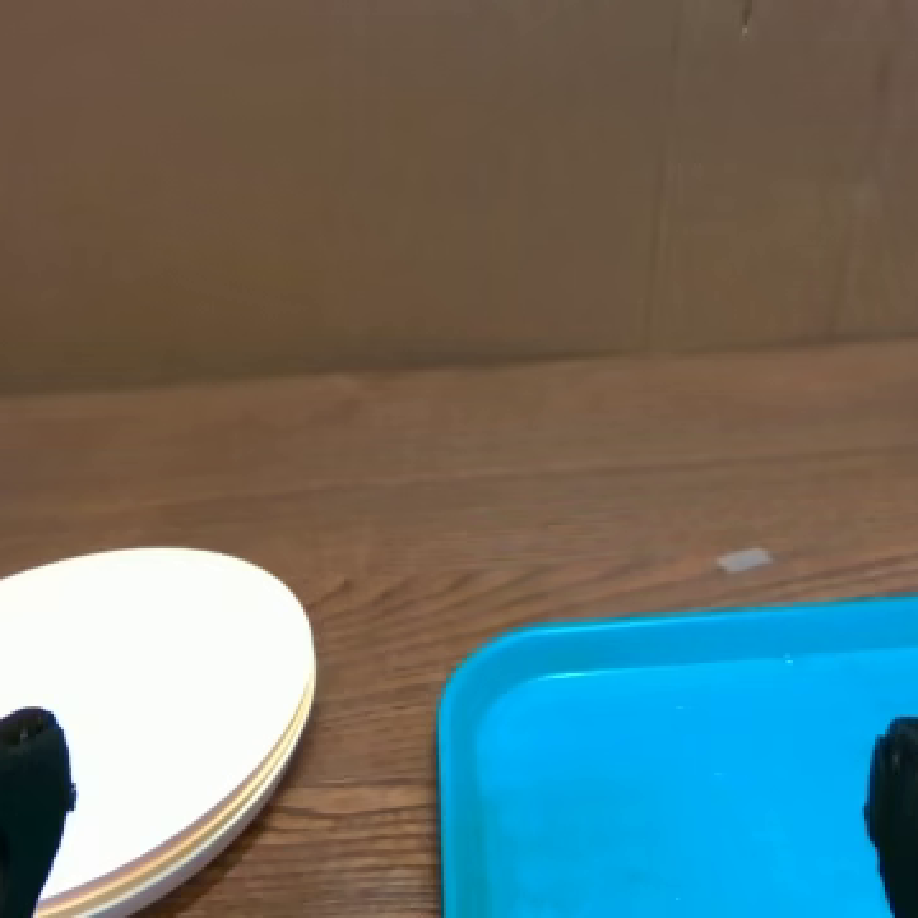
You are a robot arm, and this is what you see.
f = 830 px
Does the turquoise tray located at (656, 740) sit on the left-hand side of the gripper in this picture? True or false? false
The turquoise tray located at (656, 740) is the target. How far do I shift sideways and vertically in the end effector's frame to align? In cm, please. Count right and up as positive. (6.9, -15.7)
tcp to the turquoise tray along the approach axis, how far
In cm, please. 16.1
